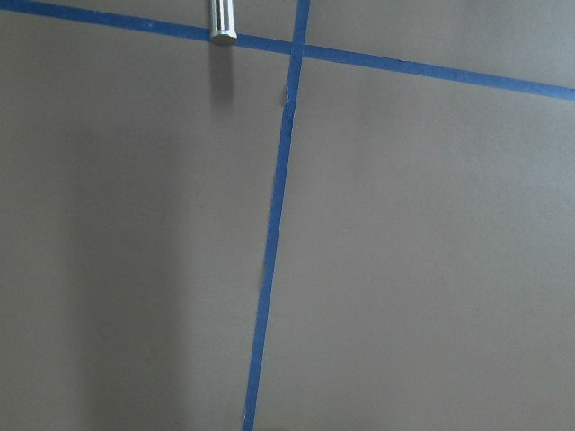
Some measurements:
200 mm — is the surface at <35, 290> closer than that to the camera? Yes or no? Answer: No
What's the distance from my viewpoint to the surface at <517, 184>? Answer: About 372 mm
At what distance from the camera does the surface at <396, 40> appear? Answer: About 348 mm
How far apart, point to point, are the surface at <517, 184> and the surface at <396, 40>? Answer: About 167 mm
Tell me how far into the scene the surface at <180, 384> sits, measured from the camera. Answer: About 359 mm
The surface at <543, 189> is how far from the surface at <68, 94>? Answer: About 413 mm
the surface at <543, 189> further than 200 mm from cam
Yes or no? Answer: Yes
